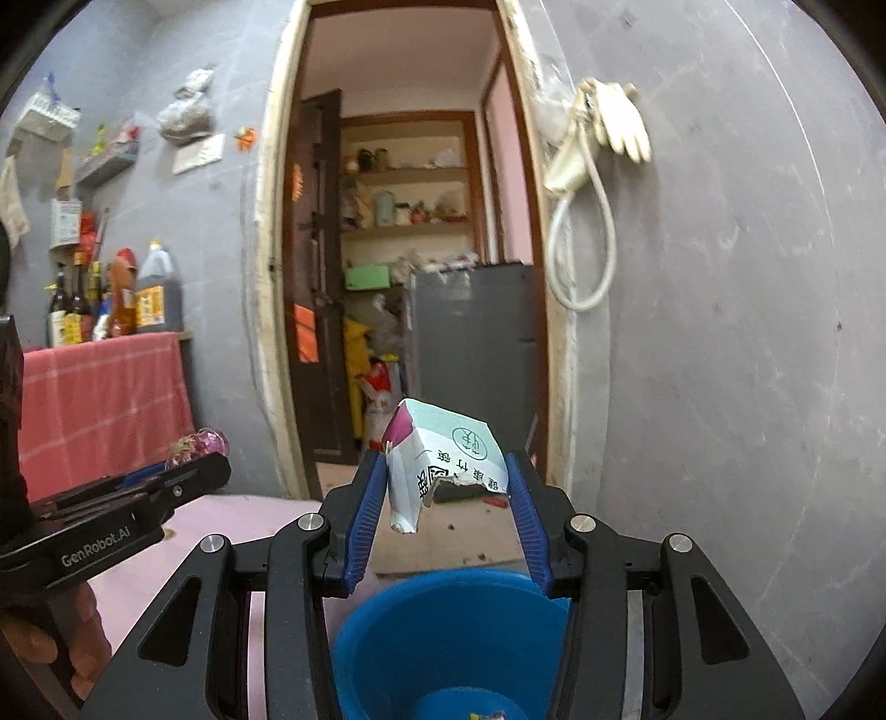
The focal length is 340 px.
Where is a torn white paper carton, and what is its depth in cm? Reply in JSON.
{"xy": [443, 466], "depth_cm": 10.2}
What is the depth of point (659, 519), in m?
0.560
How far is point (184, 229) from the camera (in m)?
0.654
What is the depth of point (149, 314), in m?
0.602
